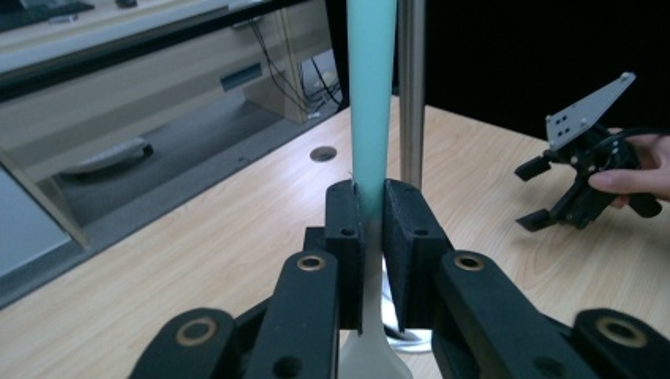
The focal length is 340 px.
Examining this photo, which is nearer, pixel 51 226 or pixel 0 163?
pixel 0 163

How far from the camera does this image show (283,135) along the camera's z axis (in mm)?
1838

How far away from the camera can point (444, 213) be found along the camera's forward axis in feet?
1.555

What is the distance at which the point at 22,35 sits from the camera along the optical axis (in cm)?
104.7

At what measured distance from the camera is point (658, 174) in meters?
0.322

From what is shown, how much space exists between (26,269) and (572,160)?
169.6 cm

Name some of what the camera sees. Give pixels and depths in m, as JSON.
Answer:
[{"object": "teal handle", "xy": [372, 95], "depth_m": 0.083}]

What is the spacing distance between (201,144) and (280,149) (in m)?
1.376

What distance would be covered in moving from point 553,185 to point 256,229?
0.431 metres

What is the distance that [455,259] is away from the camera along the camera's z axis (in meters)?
0.072

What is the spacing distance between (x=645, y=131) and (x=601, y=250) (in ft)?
0.463

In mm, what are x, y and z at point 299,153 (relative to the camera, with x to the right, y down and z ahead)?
(-65, -65, 627)

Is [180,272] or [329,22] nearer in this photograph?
[180,272]

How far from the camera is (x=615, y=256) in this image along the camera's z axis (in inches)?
15.38

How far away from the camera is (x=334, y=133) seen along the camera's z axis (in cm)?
66.6

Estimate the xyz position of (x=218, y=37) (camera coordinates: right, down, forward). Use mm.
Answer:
(-476, -625, 1396)

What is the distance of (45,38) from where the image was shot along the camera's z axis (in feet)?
3.332

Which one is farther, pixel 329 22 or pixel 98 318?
pixel 329 22
